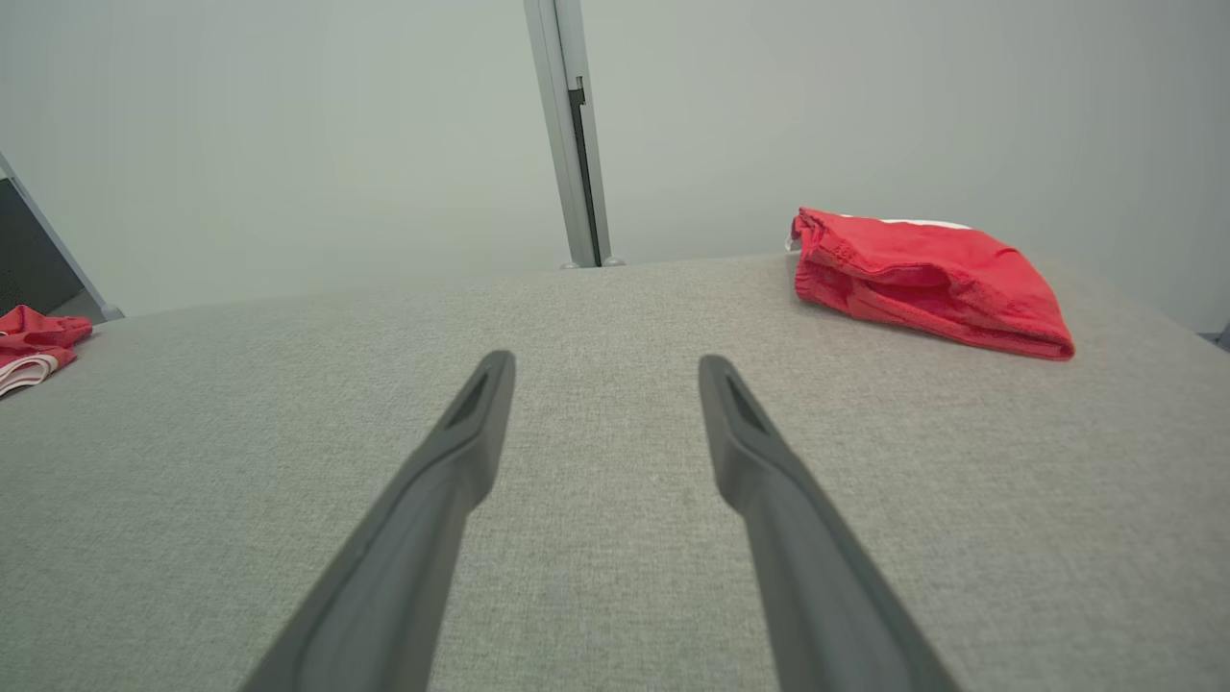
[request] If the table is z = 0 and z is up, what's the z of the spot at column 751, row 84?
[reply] Approx. 8.0 cm.
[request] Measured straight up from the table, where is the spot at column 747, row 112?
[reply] Approx. 4.7 cm.
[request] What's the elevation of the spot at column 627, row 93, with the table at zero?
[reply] Approx. 8.5 cm.
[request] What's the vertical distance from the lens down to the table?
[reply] Approx. 17.7 cm.
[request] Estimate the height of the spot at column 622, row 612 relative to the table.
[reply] Approx. 0.0 cm.
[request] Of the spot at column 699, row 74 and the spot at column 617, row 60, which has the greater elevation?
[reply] The spot at column 617, row 60.
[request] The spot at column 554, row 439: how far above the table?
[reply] Approx. 0.0 cm.
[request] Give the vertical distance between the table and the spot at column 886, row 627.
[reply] Approx. 11.3 cm.
